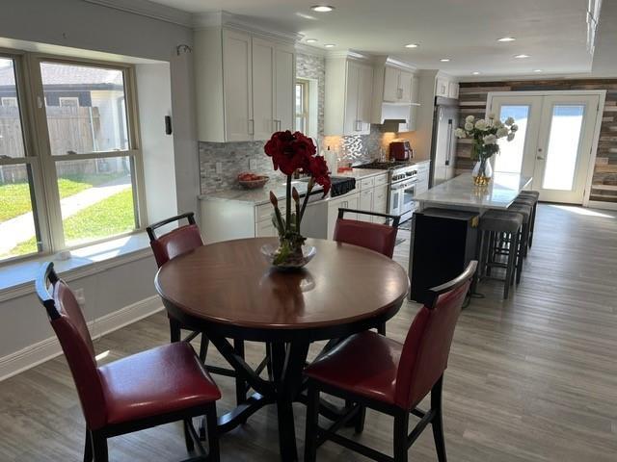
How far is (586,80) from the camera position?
788cm

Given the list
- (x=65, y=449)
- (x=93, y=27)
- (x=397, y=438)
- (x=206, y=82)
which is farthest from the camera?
(x=206, y=82)

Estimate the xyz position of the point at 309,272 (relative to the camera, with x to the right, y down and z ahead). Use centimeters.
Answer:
(1, 19, 208)

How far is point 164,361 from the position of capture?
1.79 meters

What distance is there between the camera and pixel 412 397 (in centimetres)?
160

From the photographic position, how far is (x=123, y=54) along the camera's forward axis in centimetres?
310

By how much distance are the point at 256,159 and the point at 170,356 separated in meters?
3.05

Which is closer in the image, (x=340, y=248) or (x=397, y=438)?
(x=397, y=438)

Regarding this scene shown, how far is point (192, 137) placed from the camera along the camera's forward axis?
379 cm

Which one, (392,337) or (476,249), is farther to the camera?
(476,249)

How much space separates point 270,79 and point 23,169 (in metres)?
2.17

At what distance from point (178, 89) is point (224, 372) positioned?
7.67 feet

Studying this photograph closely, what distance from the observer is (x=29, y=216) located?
119 inches

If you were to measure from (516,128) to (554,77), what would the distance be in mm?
4326

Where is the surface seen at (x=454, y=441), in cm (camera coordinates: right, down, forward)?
(71, 102, 217)

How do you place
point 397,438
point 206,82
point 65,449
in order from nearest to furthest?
point 397,438 → point 65,449 → point 206,82

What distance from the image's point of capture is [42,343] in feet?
9.31

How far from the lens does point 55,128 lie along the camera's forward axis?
10.1ft

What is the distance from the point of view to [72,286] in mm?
3008

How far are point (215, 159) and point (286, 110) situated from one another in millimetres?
903

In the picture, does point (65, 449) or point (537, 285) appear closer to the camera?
point (65, 449)

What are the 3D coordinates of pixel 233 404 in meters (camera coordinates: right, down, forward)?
(-0.40, 0.94, 2.43)

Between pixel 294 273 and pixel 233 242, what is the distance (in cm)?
67
